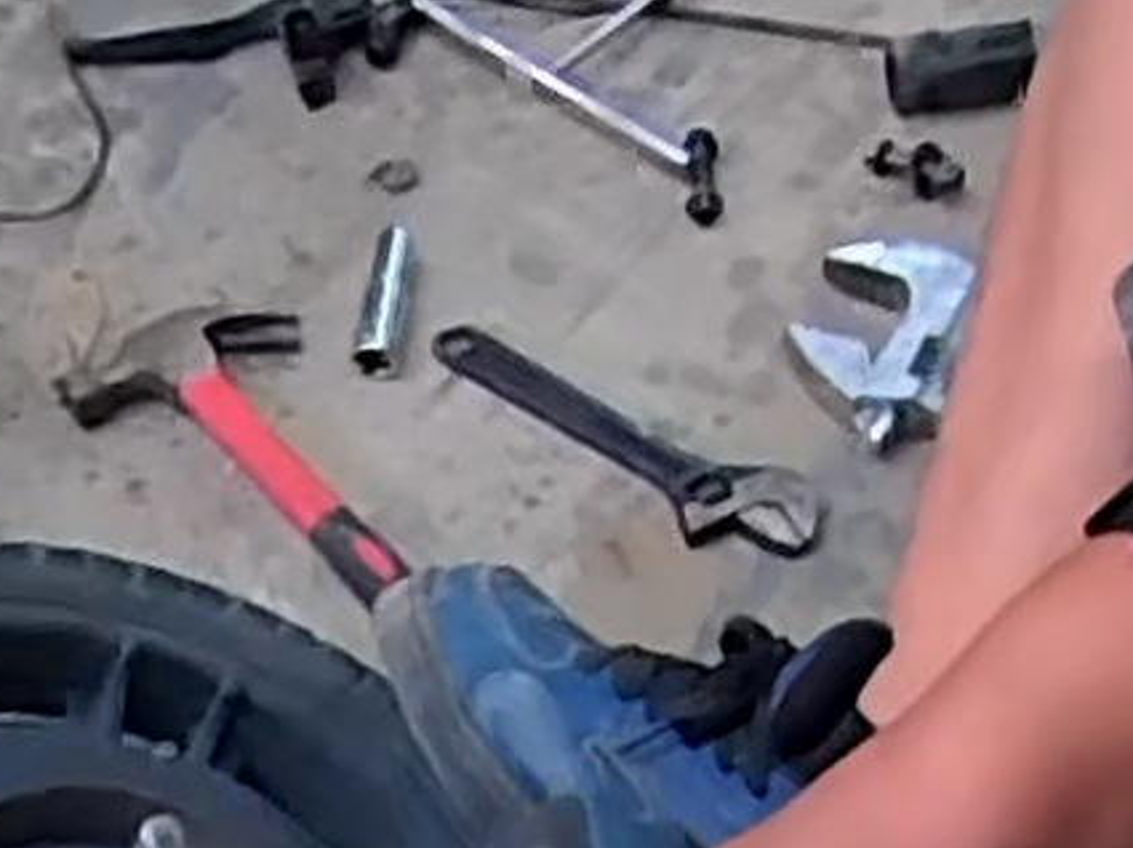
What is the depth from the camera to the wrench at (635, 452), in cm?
87.1
